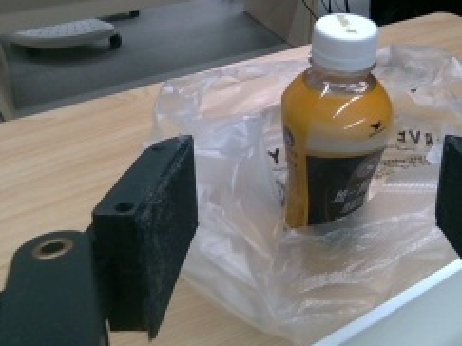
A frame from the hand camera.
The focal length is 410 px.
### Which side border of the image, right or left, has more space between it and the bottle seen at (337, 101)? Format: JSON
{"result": "left"}

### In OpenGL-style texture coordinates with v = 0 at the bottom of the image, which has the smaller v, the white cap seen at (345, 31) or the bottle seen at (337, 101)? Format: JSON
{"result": "the bottle"}

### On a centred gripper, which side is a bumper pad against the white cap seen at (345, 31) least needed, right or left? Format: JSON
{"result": "left"}

